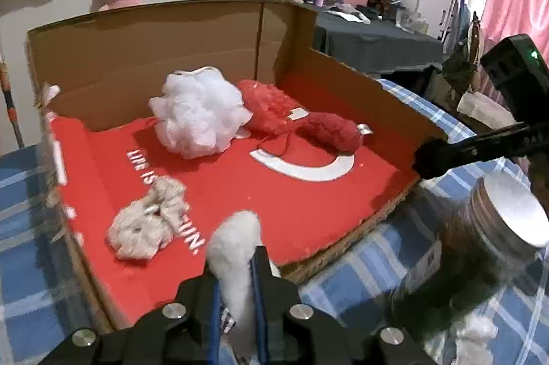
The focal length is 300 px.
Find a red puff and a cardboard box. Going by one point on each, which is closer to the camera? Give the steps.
Red puff: at (271, 107), depth ≈ 31.7 cm
Cardboard box: at (107, 62), depth ≈ 27.1 cm
Compare the depths: 27.1 < 31.7
Closer to the camera: cardboard box
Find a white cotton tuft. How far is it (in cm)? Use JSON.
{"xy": [201, 111], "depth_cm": 26.3}
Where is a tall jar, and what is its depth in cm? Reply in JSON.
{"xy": [486, 229], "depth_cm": 10.6}
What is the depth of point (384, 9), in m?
1.28
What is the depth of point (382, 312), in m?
0.19
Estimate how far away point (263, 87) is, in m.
0.32
